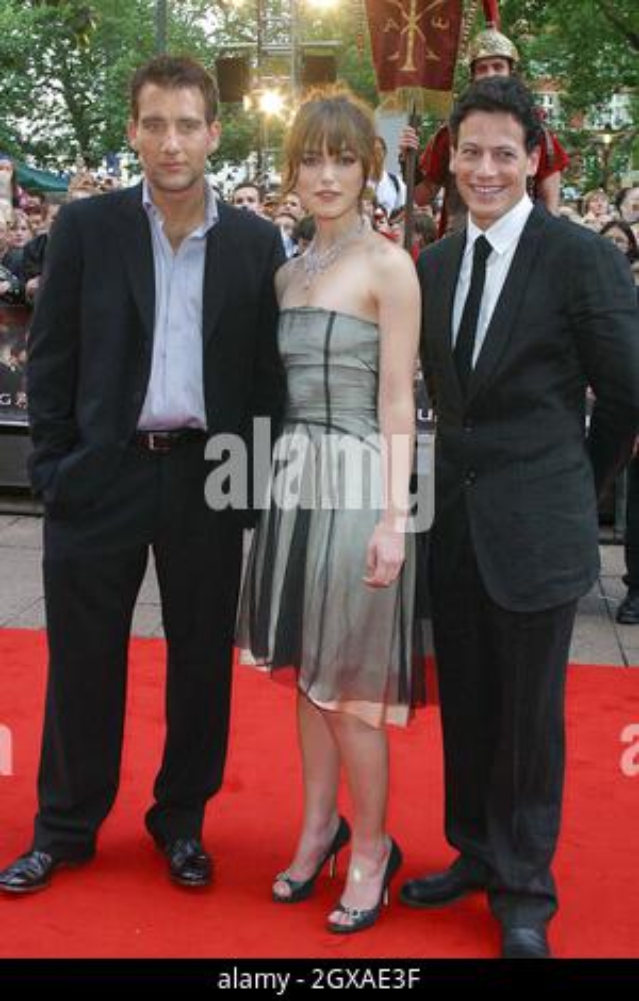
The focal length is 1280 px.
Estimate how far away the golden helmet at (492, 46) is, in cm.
591.8
